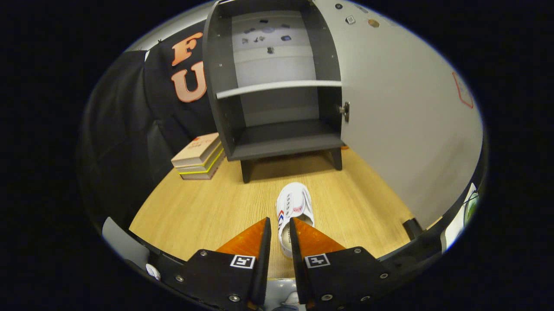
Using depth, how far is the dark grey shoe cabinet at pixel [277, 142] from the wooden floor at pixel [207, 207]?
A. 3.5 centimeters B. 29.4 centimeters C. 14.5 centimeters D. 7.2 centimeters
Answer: B.
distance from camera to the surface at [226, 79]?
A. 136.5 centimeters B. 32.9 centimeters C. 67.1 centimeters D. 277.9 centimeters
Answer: B.
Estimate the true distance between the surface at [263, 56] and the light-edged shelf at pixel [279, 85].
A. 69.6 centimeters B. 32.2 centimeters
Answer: B.
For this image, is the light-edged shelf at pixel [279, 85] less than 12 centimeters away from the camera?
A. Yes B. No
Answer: B.
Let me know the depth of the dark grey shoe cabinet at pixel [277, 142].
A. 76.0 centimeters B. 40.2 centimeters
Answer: B.
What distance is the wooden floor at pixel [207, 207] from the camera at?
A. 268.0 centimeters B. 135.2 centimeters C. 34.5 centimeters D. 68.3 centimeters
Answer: C.
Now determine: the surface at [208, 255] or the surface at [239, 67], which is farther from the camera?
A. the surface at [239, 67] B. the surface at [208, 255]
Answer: A.
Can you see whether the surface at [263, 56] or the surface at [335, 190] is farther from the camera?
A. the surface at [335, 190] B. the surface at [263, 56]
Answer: B.
